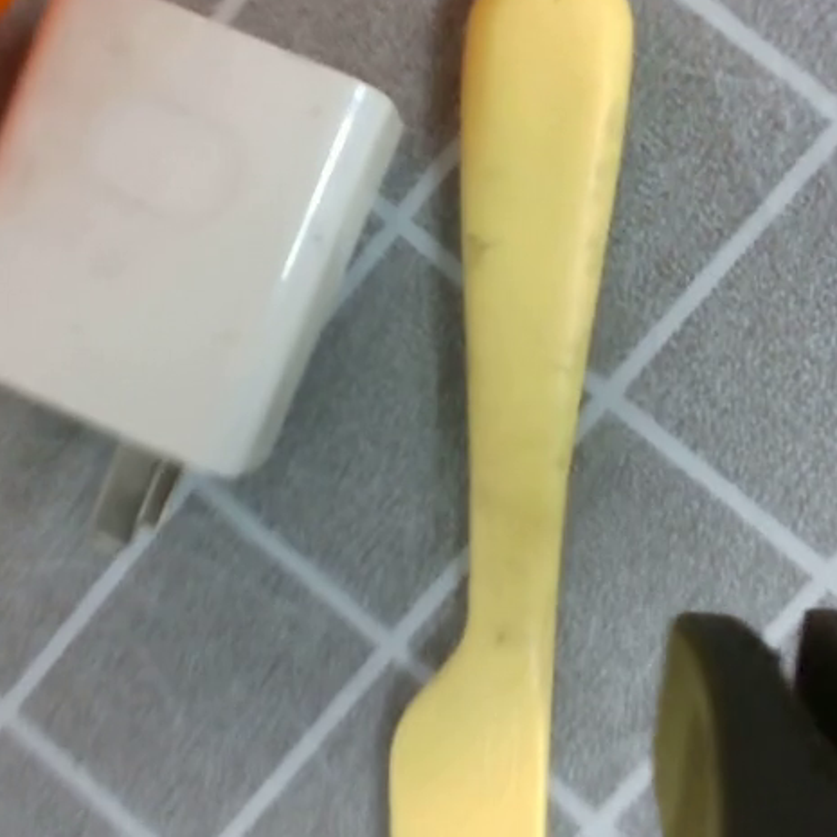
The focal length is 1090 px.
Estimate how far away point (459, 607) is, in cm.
15.8
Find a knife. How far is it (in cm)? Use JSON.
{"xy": [530, 425], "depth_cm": 14.9}
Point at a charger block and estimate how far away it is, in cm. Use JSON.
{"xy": [161, 225], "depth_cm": 13.3}
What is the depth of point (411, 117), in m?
0.156
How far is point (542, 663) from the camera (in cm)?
15.3
